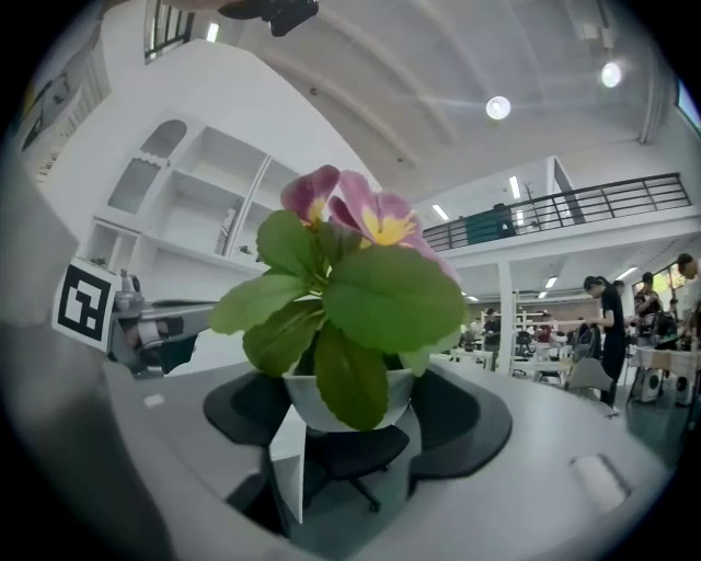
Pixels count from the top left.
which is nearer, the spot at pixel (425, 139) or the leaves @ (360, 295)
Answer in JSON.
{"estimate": "leaves @ (360, 295)"}
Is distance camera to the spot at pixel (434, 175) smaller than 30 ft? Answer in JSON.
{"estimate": true}
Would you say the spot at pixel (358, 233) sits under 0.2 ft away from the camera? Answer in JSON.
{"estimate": false}
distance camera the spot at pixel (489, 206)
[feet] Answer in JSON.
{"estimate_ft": 10.6}
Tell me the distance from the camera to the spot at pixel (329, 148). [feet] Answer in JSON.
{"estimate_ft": 4.4}
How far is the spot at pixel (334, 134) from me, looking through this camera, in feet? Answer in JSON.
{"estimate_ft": 4.6}
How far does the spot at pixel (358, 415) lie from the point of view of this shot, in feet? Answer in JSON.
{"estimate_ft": 0.2}
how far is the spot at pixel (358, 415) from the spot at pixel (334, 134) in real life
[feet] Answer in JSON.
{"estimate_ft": 6.8}
